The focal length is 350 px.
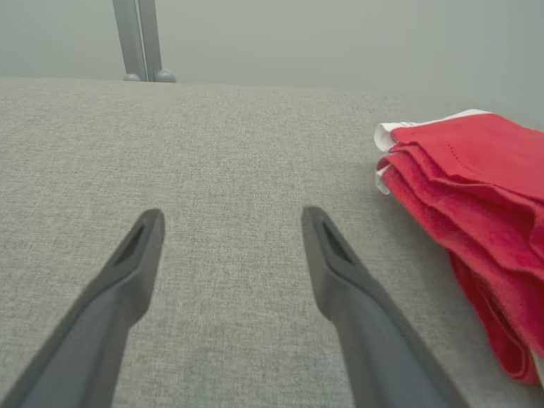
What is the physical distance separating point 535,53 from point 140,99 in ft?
2.35

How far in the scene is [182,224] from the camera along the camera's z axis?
202 millimetres

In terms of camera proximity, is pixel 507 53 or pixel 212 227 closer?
pixel 212 227

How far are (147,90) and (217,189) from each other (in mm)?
176

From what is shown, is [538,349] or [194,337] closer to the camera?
[538,349]

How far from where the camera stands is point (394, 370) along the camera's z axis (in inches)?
2.68

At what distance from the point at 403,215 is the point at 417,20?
0.54 m

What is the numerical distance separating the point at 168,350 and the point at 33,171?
16.1 centimetres

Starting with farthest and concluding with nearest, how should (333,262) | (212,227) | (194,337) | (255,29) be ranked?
(255,29)
(212,227)
(194,337)
(333,262)

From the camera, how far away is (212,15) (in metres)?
0.60

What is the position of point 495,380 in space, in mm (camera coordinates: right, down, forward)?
(97, 77, 168)

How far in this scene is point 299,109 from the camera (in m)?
0.33

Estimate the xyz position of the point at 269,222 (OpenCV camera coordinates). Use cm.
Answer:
(-0.2, 1.1, 21.2)

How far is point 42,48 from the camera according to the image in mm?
592

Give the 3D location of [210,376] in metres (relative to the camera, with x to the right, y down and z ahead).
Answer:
(-0.026, 0.073, 0.148)

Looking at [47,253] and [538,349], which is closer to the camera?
[538,349]

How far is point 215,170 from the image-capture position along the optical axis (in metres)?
0.24

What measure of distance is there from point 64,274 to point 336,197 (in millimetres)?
169

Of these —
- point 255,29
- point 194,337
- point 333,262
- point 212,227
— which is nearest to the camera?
point 333,262

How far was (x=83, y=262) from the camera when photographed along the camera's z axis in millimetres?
175

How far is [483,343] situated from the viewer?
0.585 feet

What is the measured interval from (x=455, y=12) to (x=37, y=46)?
758 mm

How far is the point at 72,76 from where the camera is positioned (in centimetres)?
63.4
